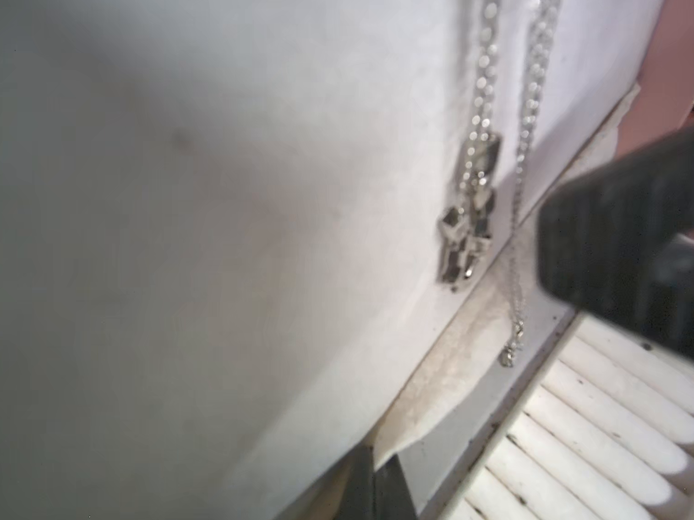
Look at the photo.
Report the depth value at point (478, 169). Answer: That's 2.7 inches.
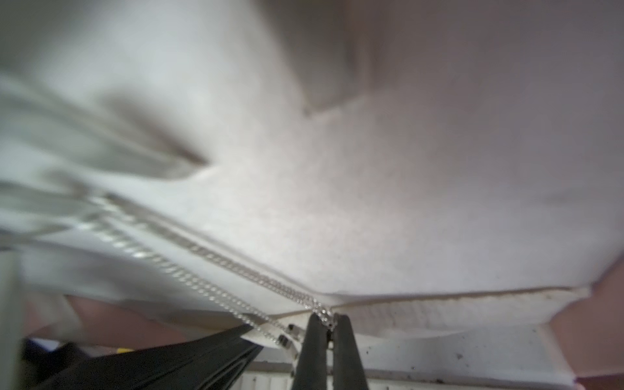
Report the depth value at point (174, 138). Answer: That's 1.5 inches.
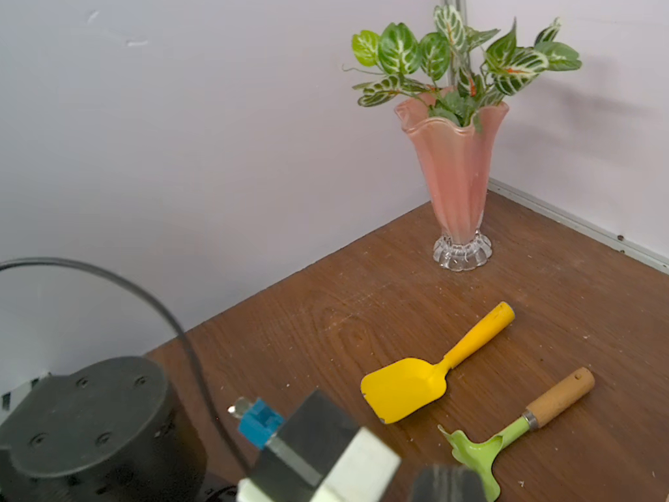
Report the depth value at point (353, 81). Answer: That's 27.0 inches.
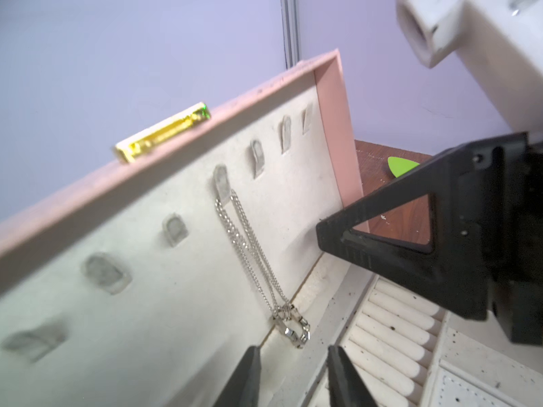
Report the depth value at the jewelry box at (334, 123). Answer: That's 6.5 inches.
